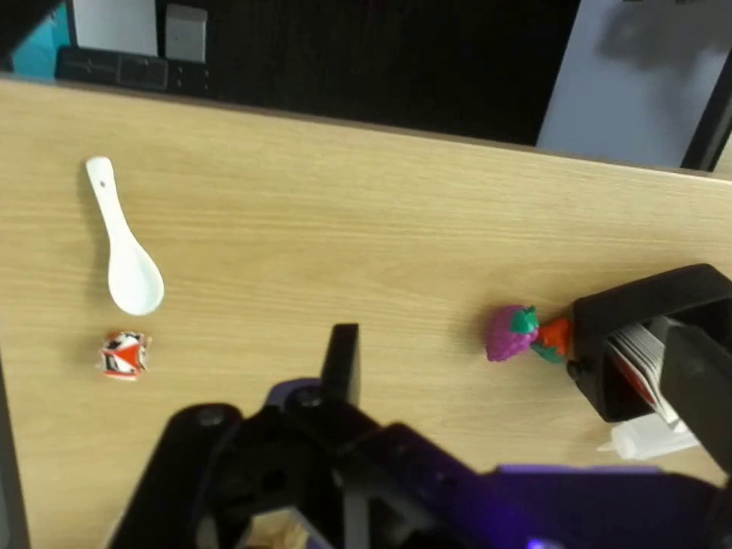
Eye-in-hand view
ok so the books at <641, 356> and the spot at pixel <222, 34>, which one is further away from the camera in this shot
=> The spot at pixel <222, 34> is further away.
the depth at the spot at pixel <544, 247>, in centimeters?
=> Maybe 57.3 cm.
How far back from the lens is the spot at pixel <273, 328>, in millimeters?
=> Roughly 581 mm from the viewpoint.
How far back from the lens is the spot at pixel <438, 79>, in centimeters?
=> 130.4 cm, roughly.
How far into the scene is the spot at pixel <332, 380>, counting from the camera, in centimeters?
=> Around 12.7 cm.
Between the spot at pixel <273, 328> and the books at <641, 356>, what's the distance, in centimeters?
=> ~37.7 cm
